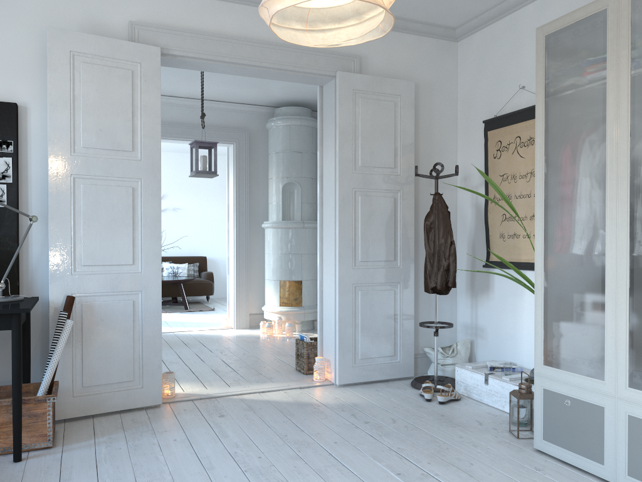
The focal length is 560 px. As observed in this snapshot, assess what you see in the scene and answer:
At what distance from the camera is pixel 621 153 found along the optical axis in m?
2.41

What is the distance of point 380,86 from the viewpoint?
425 centimetres

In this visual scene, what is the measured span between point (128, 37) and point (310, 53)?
1262 mm

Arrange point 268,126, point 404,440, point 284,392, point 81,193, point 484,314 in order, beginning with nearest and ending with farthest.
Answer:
point 404,440 < point 81,193 < point 284,392 < point 484,314 < point 268,126

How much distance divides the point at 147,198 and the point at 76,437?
1.48 metres

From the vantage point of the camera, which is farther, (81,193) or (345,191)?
(345,191)

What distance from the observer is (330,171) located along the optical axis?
14.0 feet

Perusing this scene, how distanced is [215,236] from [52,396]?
8.11 metres

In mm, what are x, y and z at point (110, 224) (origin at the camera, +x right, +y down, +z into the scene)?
(-1309, -163, 3458)

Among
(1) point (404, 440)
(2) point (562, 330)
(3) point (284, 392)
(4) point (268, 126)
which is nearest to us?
(1) point (404, 440)

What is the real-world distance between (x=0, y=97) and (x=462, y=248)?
345 cm

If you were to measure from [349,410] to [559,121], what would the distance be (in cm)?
363

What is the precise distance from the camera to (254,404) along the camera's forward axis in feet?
12.2

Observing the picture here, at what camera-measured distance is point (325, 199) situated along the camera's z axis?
14.3 feet

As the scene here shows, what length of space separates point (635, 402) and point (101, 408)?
2922mm

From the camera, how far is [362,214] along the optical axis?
4202mm

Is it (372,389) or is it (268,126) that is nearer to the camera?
(372,389)

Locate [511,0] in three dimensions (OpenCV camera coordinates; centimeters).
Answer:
(135, -177, 393)

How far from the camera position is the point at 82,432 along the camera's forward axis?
3.17 metres

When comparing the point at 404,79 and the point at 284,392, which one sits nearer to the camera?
the point at 284,392

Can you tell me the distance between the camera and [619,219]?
2422 mm

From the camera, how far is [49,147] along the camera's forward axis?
3.27m

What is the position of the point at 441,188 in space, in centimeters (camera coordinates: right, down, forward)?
(99, -52, 459)
